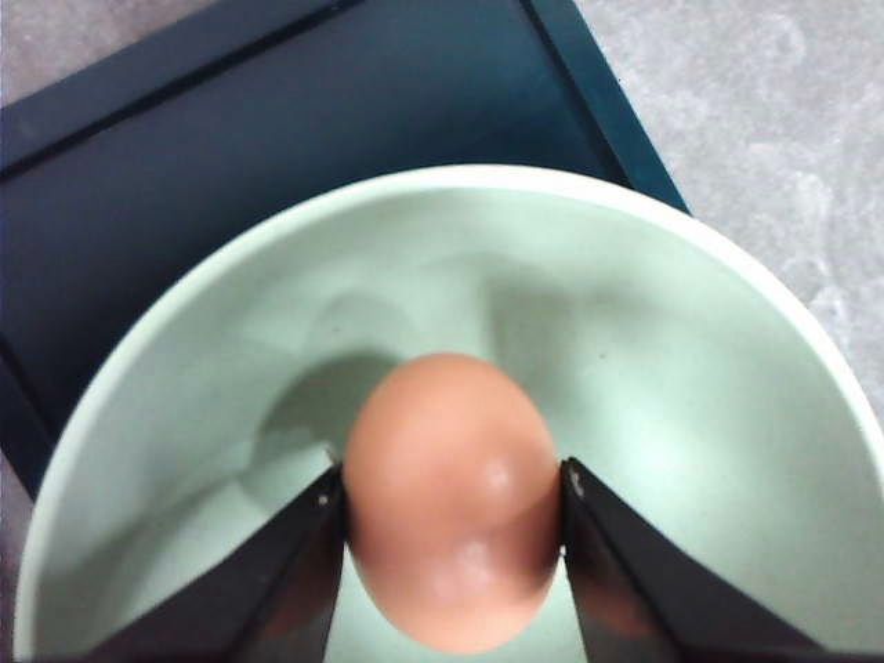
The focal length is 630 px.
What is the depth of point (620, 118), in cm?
15.3
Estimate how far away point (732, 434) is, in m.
0.120
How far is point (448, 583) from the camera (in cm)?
10.0
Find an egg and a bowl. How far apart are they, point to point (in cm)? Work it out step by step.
Egg: pixel (452, 463), depth ≈ 10.2 cm
Bowl: pixel (677, 372), depth ≈ 12.5 cm
Offset in the image plane ≈ 4.6 cm
Depth offset = 12.5 − 10.2 = 2.3 cm
Distance = √(offset in the image plane² + depth offset²) = √(4.6² + 2.3²) = 5.1 cm
